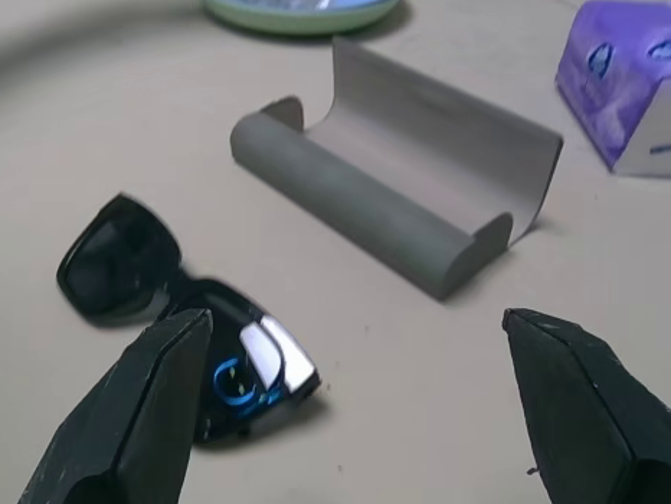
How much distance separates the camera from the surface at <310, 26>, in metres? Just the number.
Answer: 0.457
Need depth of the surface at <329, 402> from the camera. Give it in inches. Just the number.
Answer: 8.2
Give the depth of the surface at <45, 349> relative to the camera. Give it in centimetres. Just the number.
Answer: 21.3
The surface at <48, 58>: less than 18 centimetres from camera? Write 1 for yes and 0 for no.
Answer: 0
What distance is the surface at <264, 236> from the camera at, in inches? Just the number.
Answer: 10.9
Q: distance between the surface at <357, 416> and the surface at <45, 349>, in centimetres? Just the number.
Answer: 12.4
